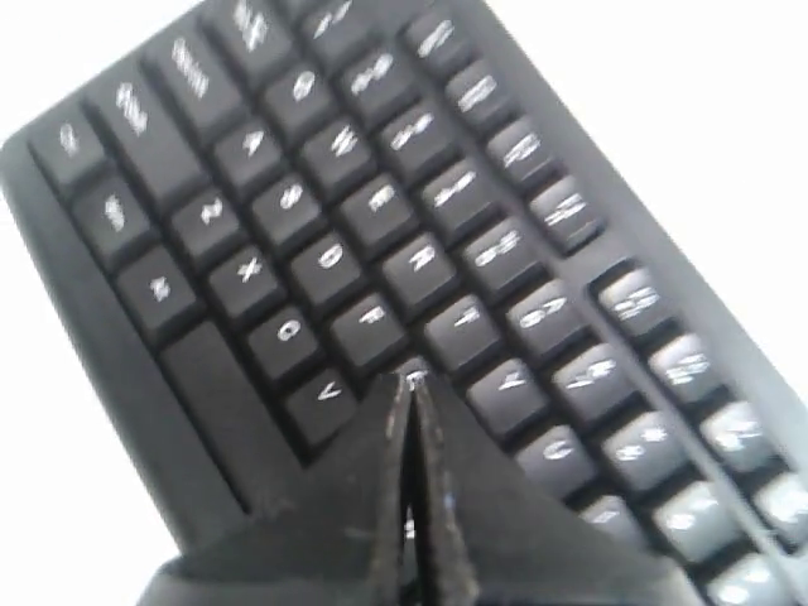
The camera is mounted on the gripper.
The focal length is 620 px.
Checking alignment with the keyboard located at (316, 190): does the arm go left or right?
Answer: left
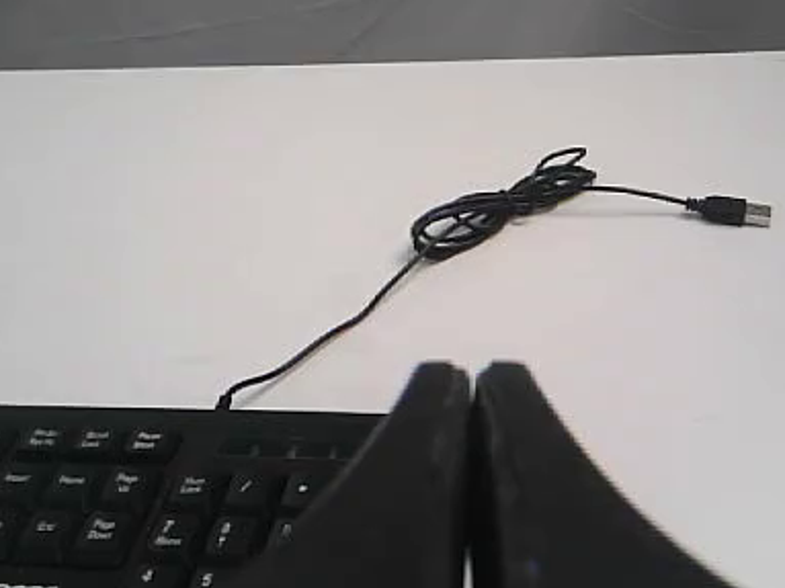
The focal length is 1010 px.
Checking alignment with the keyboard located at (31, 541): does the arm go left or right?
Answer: left
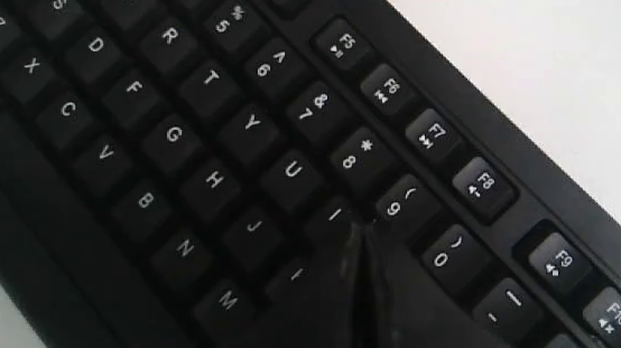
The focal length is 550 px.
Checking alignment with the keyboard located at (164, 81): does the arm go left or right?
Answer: left
